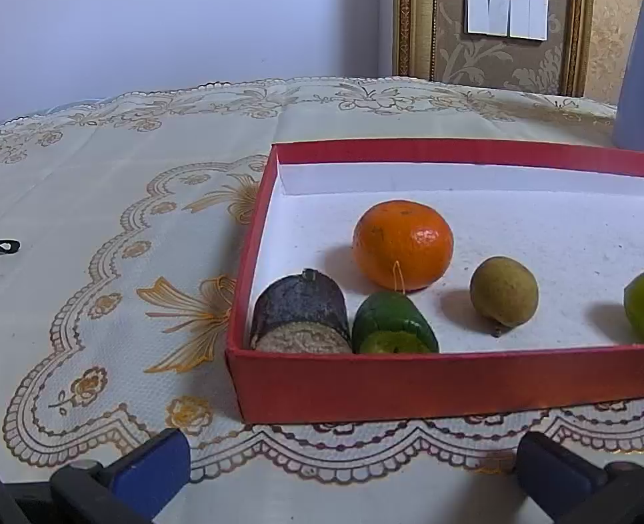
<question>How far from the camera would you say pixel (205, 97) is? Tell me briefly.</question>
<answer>Maybe 570 millimeters.</answer>
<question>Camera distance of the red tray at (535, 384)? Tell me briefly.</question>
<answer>Approximately 148 millimeters.</answer>
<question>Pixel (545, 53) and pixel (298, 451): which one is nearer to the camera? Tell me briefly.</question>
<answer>Pixel (298, 451), I think.</answer>
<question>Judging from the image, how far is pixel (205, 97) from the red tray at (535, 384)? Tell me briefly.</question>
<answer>Best guess: 530 millimeters.</answer>
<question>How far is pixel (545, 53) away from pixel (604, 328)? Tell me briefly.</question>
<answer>About 845 millimeters.</answer>
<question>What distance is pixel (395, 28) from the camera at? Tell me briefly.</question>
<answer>796 millimeters.</answer>
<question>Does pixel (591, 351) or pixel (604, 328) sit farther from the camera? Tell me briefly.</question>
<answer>Pixel (604, 328) is deeper.</answer>
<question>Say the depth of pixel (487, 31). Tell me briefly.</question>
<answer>Pixel (487, 31) sits about 809 millimeters away.</answer>
